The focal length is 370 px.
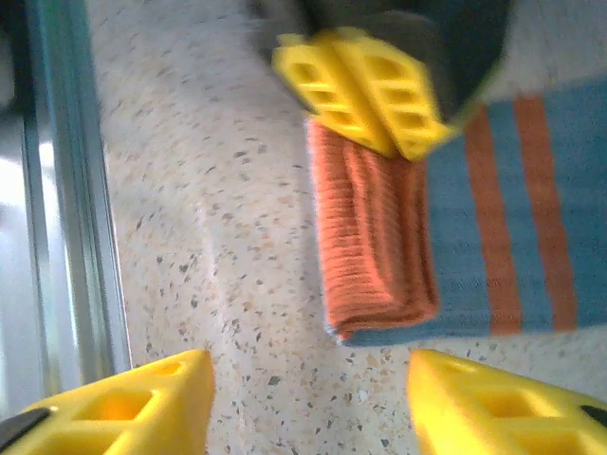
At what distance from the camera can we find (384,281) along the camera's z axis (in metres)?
0.124

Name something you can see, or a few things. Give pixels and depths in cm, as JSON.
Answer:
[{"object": "grey-blue sock", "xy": [531, 218], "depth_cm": 14.0}]

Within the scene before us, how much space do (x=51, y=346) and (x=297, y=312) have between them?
118 millimetres

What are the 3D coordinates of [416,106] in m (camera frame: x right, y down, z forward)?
(0.032, -0.036, 0.105)

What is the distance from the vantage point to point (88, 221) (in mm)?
180

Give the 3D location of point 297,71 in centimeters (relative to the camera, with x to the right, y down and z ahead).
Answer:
(-0.2, -5.2, 11.9)

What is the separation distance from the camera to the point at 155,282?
0.168 metres

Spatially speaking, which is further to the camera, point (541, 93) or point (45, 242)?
point (45, 242)

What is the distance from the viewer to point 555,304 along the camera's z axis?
5.37 inches

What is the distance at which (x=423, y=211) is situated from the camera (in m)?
0.143

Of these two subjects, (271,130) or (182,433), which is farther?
(271,130)

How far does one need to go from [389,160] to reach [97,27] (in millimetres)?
176

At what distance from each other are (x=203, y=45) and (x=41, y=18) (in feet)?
0.332

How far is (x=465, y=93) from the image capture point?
9.9cm

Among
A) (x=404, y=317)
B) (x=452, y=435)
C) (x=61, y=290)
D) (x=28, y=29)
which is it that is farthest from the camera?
(x=28, y=29)

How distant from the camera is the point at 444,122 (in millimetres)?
106

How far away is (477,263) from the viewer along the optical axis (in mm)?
141

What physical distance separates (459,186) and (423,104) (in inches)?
2.11
